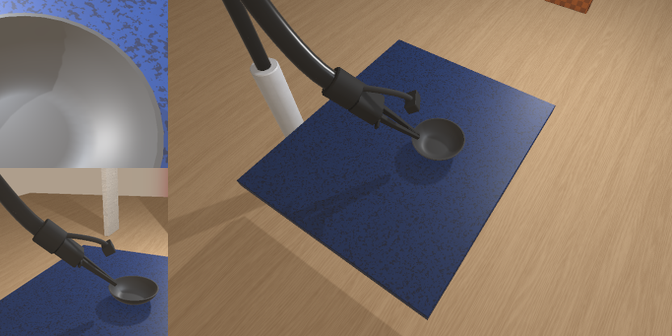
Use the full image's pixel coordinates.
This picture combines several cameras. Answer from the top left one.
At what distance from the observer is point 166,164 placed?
16.5 centimetres

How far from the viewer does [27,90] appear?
0.550 ft

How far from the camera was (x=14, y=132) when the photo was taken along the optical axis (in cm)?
14.8

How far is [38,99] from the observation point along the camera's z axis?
16.6 cm

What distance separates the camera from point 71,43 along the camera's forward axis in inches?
6.69

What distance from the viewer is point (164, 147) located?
172 millimetres
